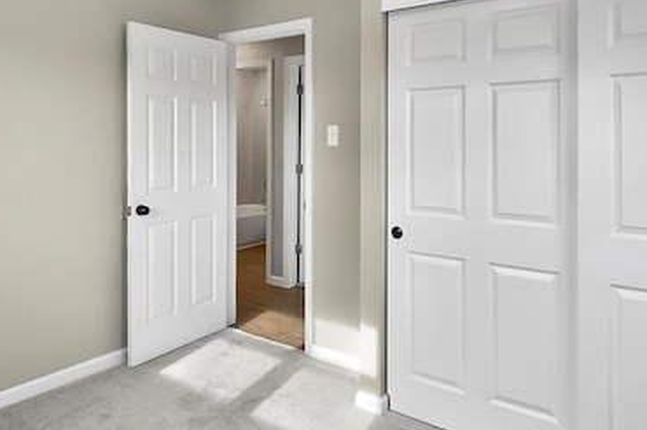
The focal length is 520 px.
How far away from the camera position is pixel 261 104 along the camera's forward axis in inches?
290

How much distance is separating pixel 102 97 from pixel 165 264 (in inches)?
43.7

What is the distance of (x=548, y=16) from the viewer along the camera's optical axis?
2023 millimetres

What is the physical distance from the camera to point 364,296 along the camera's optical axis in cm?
270

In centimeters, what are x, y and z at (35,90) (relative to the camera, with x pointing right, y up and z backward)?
(-154, 68, -279)

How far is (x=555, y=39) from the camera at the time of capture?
2015 millimetres

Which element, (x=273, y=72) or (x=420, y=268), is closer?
(x=420, y=268)

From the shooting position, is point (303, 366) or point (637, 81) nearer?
point (637, 81)

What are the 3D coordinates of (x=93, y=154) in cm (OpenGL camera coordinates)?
(-135, 37, -309)

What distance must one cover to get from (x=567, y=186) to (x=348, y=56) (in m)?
1.55

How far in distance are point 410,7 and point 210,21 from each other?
1854 mm

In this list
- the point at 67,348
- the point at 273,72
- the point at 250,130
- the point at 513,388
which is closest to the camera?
the point at 513,388

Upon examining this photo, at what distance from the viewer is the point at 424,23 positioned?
2347 mm

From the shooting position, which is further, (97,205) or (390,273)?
(97,205)

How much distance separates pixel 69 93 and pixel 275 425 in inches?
82.9

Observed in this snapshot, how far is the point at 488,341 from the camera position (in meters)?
2.34

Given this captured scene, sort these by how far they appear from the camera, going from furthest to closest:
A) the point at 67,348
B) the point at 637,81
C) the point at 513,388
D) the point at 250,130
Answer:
the point at 250,130, the point at 67,348, the point at 513,388, the point at 637,81

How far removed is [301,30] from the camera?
3.27m

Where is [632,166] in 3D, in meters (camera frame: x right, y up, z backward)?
(1.16, 0.18, -1.88)

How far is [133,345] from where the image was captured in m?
3.26

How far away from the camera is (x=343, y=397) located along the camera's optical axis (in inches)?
113

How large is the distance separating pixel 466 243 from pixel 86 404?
2103 mm

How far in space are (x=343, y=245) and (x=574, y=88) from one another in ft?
5.52
